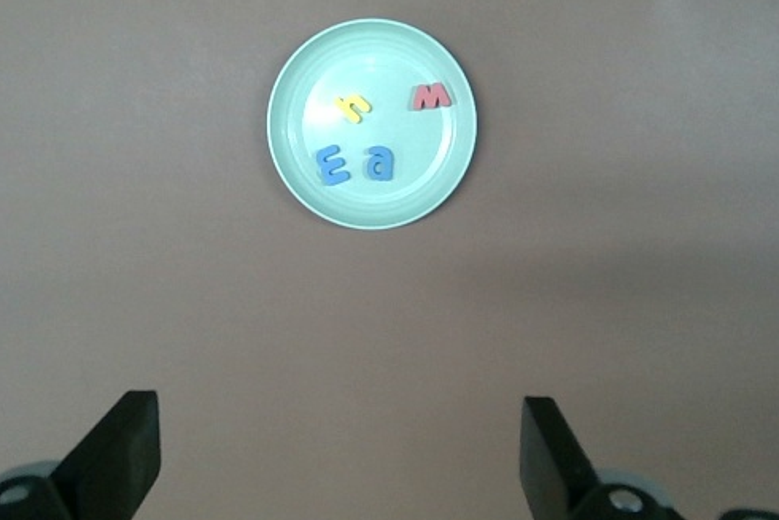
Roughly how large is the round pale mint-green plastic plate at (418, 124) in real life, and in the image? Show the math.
Real size ~ 19.9 cm
Edges: (372, 19), (372, 228)
Size in the image = 228 - 19 = 209 px
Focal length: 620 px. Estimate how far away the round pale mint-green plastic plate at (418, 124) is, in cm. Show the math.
Distance from the camera = focal length * real size / size in the image = 620 * 19.9 / 209 = 59.0 cm
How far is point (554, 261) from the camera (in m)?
0.62
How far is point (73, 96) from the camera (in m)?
0.62
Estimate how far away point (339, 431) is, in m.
0.64
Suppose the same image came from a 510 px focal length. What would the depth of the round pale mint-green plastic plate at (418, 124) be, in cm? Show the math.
Distance from the camera = focal length * real size / size in the image = 510 * 19.9 / 209 = 48.6 cm
